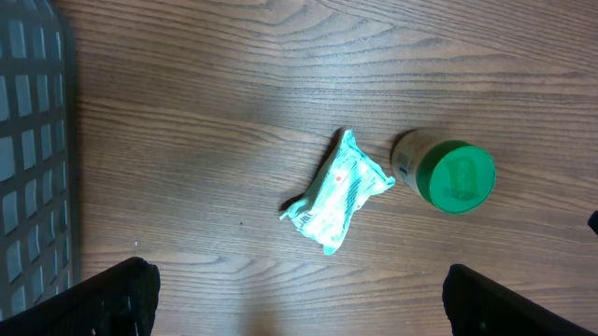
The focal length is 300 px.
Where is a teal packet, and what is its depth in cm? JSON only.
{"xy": [351, 178], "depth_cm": 31.2}
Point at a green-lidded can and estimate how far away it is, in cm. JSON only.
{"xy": [445, 167], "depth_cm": 26.5}
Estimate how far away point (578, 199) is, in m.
0.400
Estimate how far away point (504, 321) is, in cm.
7.0
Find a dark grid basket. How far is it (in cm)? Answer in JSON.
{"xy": [40, 259], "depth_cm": 23.5}
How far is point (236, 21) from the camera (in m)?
0.286
